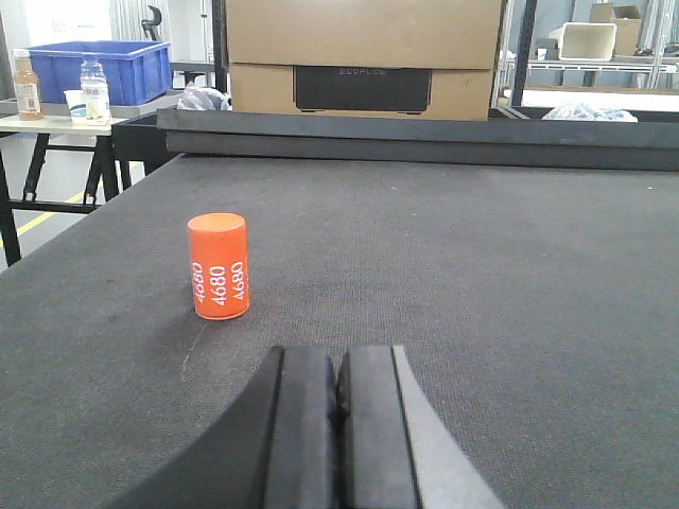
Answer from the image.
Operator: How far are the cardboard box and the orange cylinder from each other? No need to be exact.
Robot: 612 mm
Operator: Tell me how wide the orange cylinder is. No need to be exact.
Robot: 46 mm
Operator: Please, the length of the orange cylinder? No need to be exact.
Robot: 90 mm
